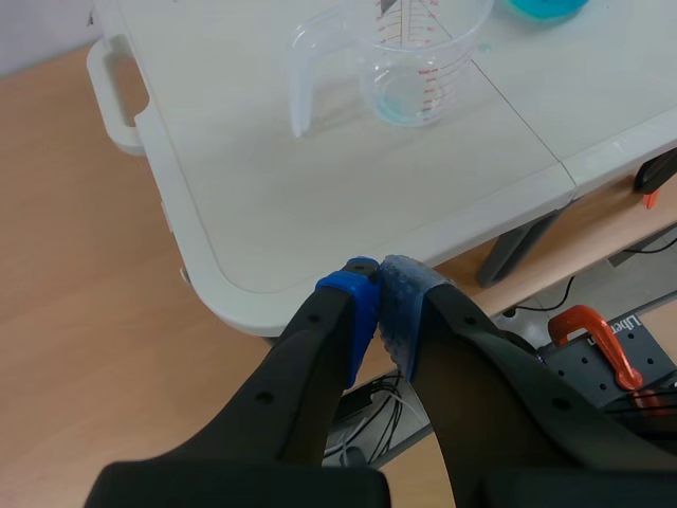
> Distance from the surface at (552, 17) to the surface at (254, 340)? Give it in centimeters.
44.1 cm
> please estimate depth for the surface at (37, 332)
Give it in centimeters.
52.7 cm
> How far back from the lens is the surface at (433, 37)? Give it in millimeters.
357 mm
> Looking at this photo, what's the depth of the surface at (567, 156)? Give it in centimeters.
30.3 cm
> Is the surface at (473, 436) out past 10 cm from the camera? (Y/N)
N
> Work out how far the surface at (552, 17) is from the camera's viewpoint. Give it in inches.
13.9 in
